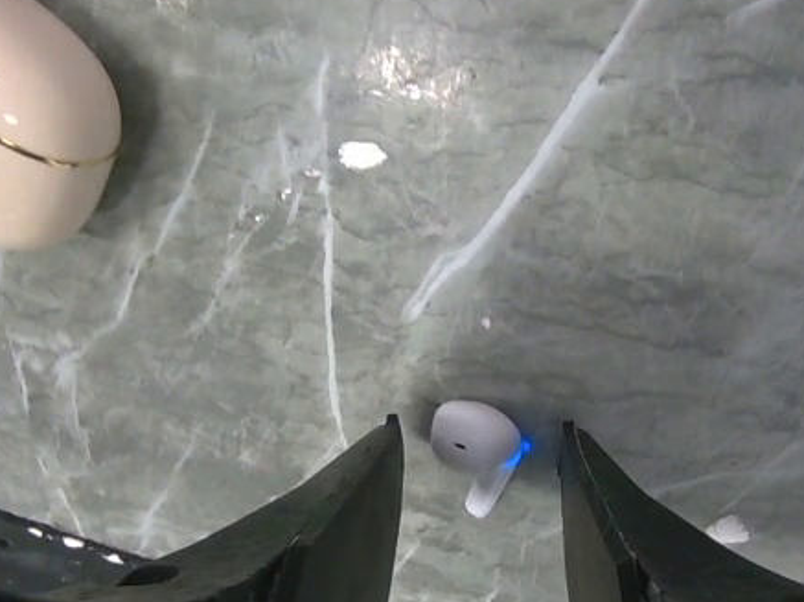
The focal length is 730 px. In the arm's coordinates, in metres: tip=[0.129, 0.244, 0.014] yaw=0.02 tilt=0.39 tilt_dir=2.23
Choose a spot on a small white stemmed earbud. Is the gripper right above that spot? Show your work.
Small white stemmed earbud: at (477, 439)
Going straight down, the gripper lands at: (480, 438)
Error right in the image ≈ 0.000 m
Error up in the image ≈ 0.000 m
Image right, in the arm's axes = (cos(yaw), sin(yaw)) = (cos(0.02), sin(0.02)) = (1.000, 0.020)
Image up, in the arm's axes = (-sin(yaw), cos(yaw)) = (-0.020, 1.000)
Move = error right × image right + error up × image up = 0.000 × (1.000, 0.020) + 0.000 × (-0.020, 1.000) = (0.000, 0.000) m
New position = tip + move = (0.129, 0.244) + (0.000, 0.000) = (0.129, 0.244) m
Distance to move = √(0.000² + 0.000²) = 0.000 m
Lined up (within 0.02 m)? 0.000 < 0.02, so yes
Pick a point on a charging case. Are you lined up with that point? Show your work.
Charging case: at (10, 105)
Going straight down, the gripper lands at: (480, 438)
Error right in the image ≈ -0.069 m
Error up in the image ≈ 0.068 m
Image right, in the arm's axes = (cos(yaw), sin(yaw)) = (cos(0.02), sin(0.02)) = (1.000, 0.020)
Image up, in the arm's axes = (-sin(yaw), cos(yaw)) = (-0.020, 1.000)
Move = error right × image right + error up × image up = -0.069 × (1.000, 0.020) + 0.068 × (-0.020, 1.000) = (-0.070, 0.067) m
New position = tip + move = (0.129, 0.244) + (-0.070, 0.067) = (0.059, 0.311) m
Distance to move = √((-0.070)² + 0.067²) = 0.097 m
Lined up (within 0.02 m)? 0.097 ≥ 0.02, so no
